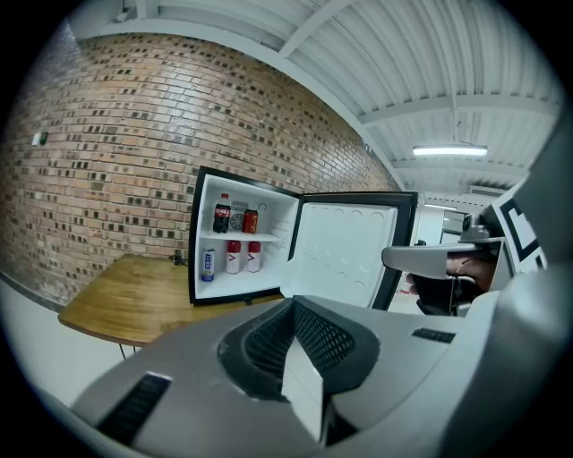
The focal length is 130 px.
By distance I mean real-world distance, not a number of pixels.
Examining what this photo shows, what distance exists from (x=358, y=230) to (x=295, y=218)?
0.960 feet

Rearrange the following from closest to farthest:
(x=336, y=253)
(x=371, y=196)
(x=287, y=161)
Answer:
(x=371, y=196) < (x=336, y=253) < (x=287, y=161)

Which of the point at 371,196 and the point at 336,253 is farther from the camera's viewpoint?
the point at 336,253

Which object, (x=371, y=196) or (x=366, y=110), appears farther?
(x=366, y=110)

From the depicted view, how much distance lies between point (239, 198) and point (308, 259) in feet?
1.418

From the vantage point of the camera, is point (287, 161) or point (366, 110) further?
point (366, 110)

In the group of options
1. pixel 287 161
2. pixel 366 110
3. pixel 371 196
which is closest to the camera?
pixel 371 196

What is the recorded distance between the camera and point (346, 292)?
34.3 centimetres

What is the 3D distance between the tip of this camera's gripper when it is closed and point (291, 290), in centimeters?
47.1

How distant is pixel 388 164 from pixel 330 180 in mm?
2013

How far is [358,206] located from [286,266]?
36.0cm

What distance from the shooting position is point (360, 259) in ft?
1.077

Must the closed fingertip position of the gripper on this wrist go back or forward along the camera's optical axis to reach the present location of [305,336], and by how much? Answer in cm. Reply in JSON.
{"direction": "back", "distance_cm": 3.0}

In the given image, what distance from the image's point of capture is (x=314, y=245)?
1.561 feet

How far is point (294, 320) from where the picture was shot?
0.094 metres

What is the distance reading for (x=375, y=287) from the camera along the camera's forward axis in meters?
0.272

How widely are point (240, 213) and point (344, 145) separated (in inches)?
61.67

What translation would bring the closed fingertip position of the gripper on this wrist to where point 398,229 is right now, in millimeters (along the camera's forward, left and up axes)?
(141, -231, 41)

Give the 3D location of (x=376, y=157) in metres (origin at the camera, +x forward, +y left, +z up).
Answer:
(2.046, -1.546, 1.189)

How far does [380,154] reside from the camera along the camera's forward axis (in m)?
2.087

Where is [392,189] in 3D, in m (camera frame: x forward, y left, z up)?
(2.738, -2.450, 0.836)

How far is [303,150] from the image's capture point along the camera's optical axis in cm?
117.7

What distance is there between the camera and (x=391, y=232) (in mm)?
261

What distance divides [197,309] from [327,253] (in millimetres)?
505

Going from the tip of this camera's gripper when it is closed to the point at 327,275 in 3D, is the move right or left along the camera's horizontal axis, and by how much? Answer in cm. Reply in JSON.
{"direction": "right", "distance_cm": 11.1}

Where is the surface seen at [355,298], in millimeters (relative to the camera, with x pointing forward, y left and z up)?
(316, -176, -200)

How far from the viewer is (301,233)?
0.538 metres
